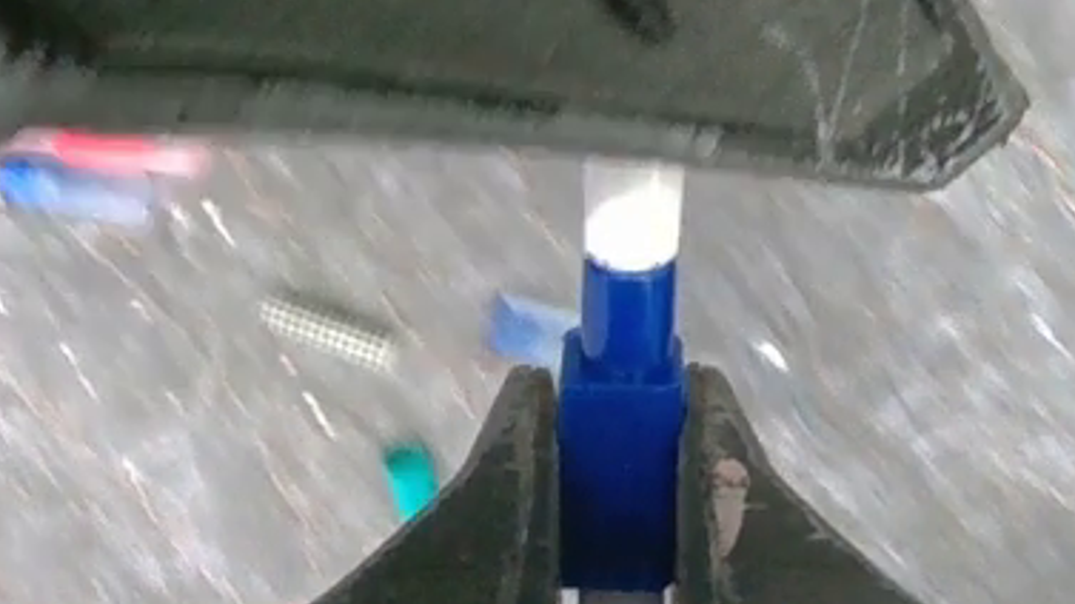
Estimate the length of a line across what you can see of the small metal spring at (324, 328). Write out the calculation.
Actual span ≈ 4.0 cm
Edges: (260, 307), (395, 352)
Span in pixels = √((395 - 260)² + (352 - 307)²) = 142 px
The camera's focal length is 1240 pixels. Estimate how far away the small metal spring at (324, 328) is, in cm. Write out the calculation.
Depth = focal length × actual span / span in pixels = 1240 × 4.0 / 142 = 34.9 cm
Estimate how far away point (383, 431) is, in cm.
34.7
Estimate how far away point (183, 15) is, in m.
0.09
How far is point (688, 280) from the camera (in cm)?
30.5
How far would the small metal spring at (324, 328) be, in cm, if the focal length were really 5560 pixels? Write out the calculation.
Depth = focal length × actual span / span in pixels = 5560 × 4.0 / 142 = 156.6 cm
